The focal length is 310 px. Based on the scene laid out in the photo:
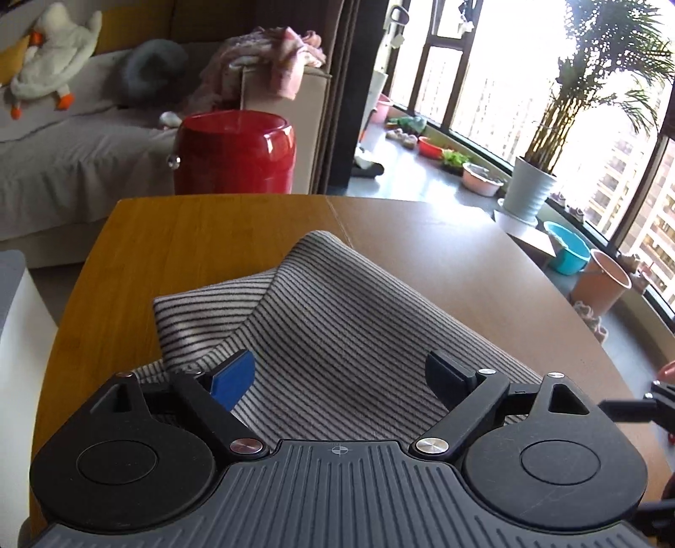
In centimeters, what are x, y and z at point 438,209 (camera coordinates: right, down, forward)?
(14.6, -10.0, 44.2)

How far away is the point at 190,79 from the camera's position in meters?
1.01

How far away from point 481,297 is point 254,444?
29.2 centimetres

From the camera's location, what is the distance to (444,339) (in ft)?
0.56

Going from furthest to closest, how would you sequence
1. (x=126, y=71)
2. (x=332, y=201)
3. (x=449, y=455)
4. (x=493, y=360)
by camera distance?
(x=126, y=71) → (x=332, y=201) → (x=493, y=360) → (x=449, y=455)

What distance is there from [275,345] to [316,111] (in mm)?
816

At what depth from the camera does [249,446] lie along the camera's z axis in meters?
0.06

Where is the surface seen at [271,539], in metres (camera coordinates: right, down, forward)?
(-0.011, 0.043, 0.038)

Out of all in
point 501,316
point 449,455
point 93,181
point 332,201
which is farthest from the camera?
point 93,181

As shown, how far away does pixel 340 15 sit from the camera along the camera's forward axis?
2.498 ft

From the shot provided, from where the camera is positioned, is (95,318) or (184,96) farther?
(184,96)

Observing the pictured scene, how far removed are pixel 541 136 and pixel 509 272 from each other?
1812mm

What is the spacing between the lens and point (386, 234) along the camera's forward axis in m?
0.36

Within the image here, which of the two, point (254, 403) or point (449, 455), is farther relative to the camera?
point (254, 403)

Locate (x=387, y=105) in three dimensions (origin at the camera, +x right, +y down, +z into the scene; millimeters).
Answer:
(554, -1951, 3174)

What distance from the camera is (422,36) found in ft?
8.98

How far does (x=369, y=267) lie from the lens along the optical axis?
0.21 m

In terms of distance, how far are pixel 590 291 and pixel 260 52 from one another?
5.648ft

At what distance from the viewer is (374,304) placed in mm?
191

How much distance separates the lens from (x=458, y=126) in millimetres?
2669

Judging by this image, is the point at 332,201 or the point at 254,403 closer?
the point at 254,403

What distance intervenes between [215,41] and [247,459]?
1.63 meters

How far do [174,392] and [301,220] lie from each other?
0.28 meters
